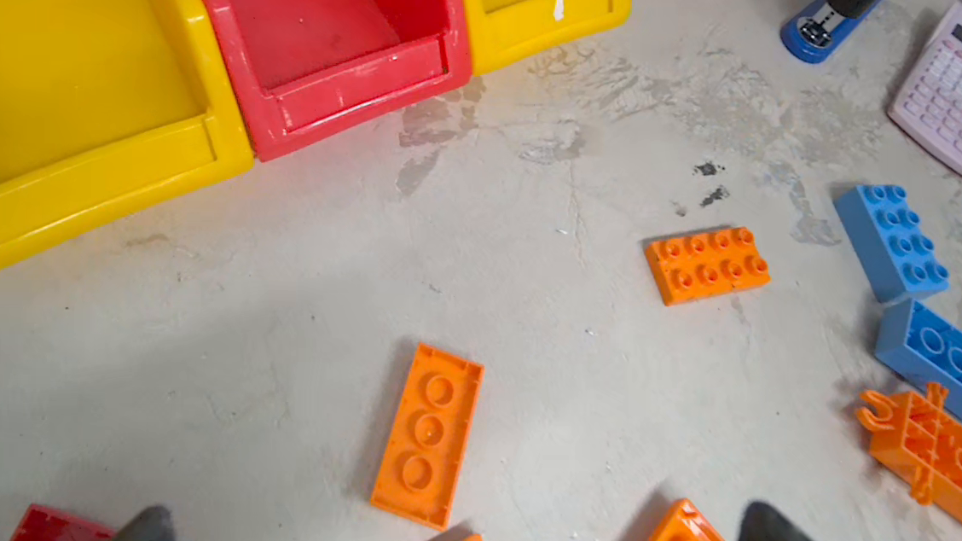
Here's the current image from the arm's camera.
If you read the image row by row starting at the top edge, which of the blue brick at (927, 351) or the orange brick at (415, 486) comes up first? the blue brick
In the camera image, the blue brick at (927, 351) is absent from which side of the orange brick at (415, 486): right or left? left
If we want the orange brick at (415, 486) and the blue brick at (927, 351) less likely to touch, which way should the blue brick at (927, 351) be nudged sideways in the picture, right or left? right
If pixels are streamed from the bottom row upward, does the blue brick at (927, 351) arrive after the orange brick at (415, 486)? yes
